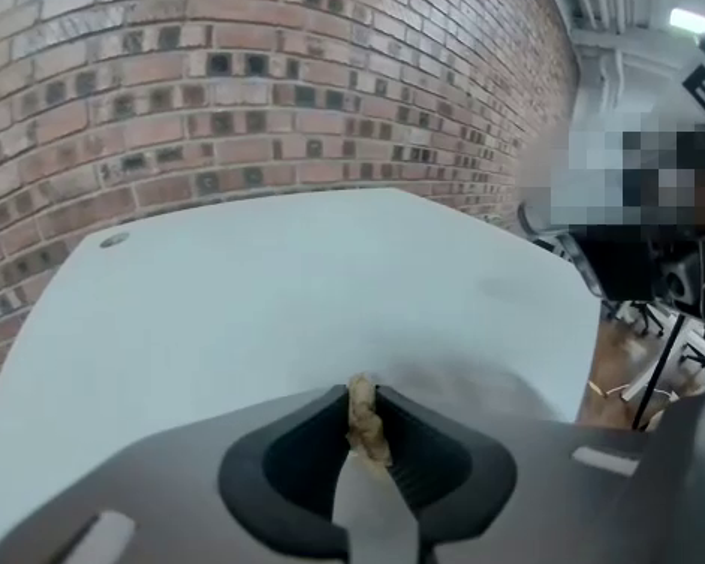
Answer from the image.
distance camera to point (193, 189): 394 mm.
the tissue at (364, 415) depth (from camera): 101 mm.
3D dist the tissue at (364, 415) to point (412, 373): 62 mm.
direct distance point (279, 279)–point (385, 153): 568 mm.
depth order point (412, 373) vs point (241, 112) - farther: Point (241, 112).
